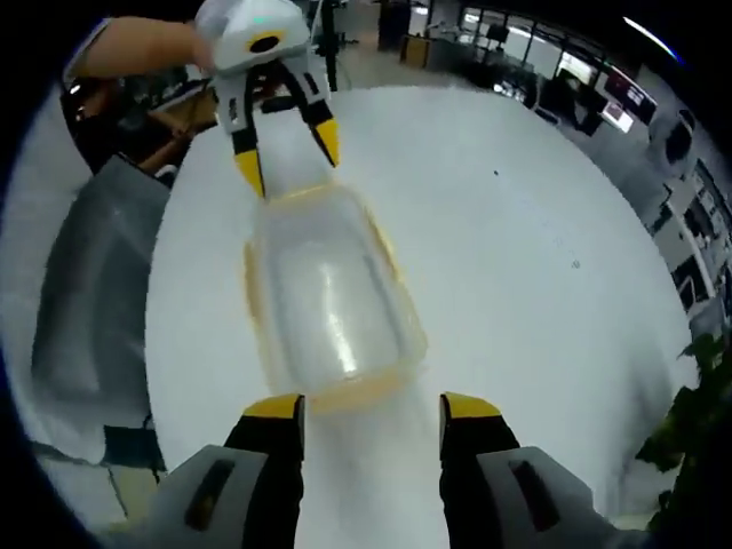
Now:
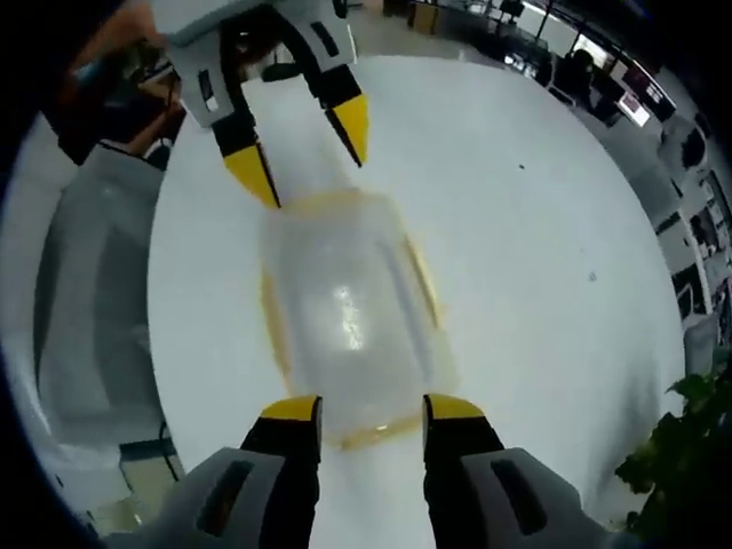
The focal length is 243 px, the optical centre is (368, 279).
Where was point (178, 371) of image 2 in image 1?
[170, 356]
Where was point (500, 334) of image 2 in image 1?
[479, 314]
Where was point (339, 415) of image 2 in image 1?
[317, 395]
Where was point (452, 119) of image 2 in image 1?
[427, 137]
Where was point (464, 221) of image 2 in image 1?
[437, 217]
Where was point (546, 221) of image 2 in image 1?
[520, 214]
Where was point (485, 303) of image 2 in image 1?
[461, 286]
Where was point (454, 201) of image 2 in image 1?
[427, 202]
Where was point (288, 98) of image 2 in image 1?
[282, 128]
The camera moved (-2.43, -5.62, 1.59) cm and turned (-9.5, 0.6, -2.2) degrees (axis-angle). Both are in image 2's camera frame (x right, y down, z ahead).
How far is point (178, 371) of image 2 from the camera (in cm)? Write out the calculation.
In image 1: (170, 356)
Lens distortion: too large to triangulate
Estimated depth ~ 19.5 cm
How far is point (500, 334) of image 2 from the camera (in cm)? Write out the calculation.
In image 1: (479, 314)
Lens distortion: too large to triangulate
Estimated depth ~ 22.4 cm
